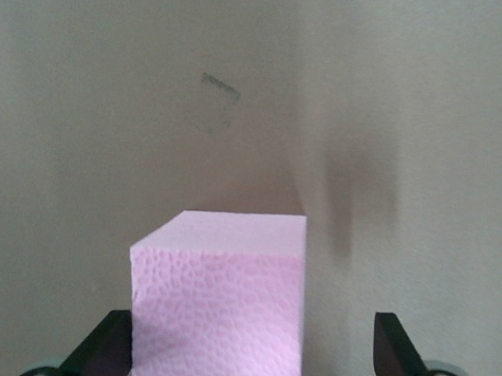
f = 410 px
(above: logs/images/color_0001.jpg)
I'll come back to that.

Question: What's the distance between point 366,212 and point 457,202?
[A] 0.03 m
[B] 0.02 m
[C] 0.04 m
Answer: C

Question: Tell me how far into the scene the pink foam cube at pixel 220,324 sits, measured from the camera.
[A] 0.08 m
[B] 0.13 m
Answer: B

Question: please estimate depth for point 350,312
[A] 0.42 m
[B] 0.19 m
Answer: B

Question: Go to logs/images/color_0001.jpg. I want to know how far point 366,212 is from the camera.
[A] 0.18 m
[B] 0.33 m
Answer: A

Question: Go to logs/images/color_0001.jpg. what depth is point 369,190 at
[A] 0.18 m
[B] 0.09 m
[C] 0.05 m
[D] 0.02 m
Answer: A

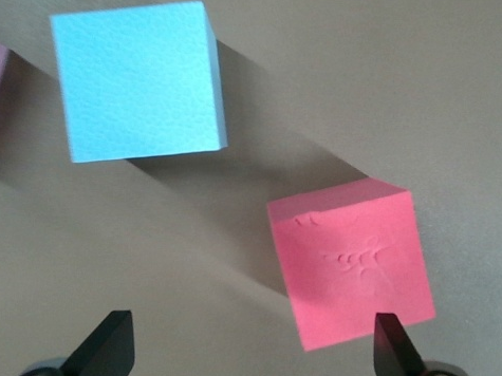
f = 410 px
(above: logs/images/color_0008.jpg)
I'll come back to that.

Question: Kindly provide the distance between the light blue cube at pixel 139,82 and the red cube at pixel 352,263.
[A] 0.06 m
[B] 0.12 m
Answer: B

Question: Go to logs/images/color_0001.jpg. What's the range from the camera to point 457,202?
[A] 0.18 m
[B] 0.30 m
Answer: A

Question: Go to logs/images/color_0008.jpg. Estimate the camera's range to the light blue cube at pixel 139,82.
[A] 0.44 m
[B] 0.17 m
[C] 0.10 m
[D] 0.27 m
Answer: B

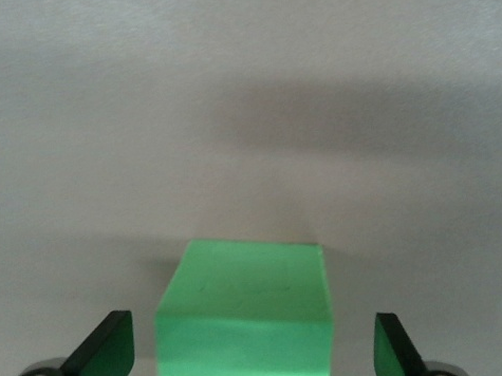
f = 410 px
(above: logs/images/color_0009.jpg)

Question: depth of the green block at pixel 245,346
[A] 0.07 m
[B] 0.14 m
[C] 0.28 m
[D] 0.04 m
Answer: B

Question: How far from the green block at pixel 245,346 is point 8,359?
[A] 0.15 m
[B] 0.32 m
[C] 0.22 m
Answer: A

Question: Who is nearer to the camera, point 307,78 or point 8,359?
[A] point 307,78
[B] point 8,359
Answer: A

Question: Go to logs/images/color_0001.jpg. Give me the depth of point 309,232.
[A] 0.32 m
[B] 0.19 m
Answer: B

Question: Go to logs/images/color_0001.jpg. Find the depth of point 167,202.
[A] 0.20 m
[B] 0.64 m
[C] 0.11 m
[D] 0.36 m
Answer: A

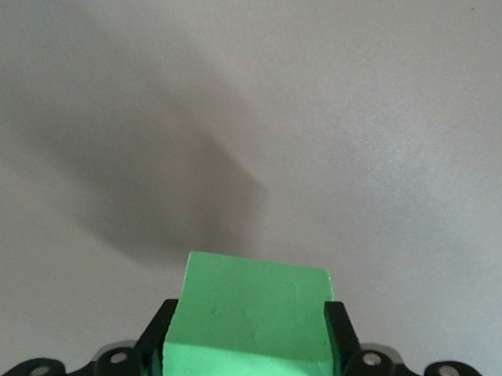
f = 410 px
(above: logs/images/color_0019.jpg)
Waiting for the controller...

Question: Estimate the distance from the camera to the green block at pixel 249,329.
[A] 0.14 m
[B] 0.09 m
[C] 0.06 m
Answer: A

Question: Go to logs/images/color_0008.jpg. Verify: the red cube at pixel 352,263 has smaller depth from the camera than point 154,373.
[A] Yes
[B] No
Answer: A

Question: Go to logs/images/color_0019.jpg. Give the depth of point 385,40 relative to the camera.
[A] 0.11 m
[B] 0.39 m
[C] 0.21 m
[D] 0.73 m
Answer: C

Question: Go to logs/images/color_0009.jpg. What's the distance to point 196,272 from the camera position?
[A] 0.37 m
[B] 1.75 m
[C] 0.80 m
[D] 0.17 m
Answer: D

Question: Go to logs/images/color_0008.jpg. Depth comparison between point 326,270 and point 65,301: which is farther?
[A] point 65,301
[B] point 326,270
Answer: A

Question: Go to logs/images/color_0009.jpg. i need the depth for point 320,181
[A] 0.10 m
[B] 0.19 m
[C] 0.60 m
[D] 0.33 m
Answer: B

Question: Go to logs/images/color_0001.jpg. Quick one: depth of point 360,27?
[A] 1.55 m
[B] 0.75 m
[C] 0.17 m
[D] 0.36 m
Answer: C

